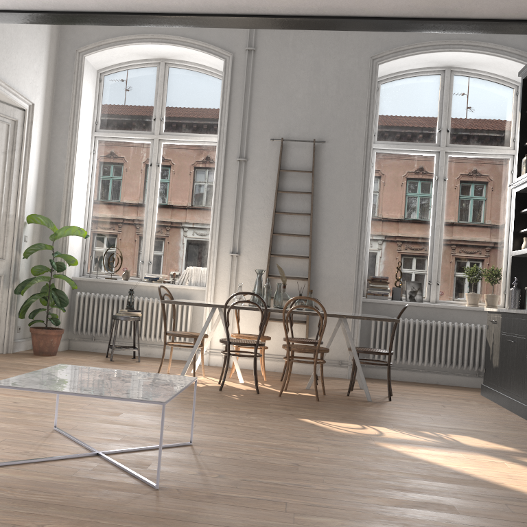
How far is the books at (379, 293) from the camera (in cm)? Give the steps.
Endpoints: (366, 293), (389, 294)
Actual size: about 27.3 cm
Size in pixels = sqrt((389 - 366)^2 + (294 - 293)^2) = 23 px
Focal length: about 610 px
Depth = focal length * actual size / size in pixels = 610 * 27.3 / 23 = 724.0 cm
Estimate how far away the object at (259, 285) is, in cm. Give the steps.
Endpoints: (258, 268), (256, 302)
Actual size: about 35.4 cm
Size in pixels = sqrt((258 - 256)^2 + (302 - 268)^2) = 34 px
Depth = focal length * actual size / size in pixels = 610 * 35.4 / 34 = 635.1 cm
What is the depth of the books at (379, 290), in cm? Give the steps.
Endpoints: (367, 290), (389, 290)
Actual size: about 27.5 cm
Size in pixels = 389 - 367 = 22 px
Depth = focal length * actual size / size in pixels = 610 * 27.5 / 22 = 762.5 cm
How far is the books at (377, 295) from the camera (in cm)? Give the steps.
Endpoints: (366, 295), (389, 295)
Actual size: about 28.1 cm
Size in pixels = 389 - 366 = 23 px
Depth = focal length * actual size / size in pixels = 610 * 28.1 / 23 = 745.3 cm
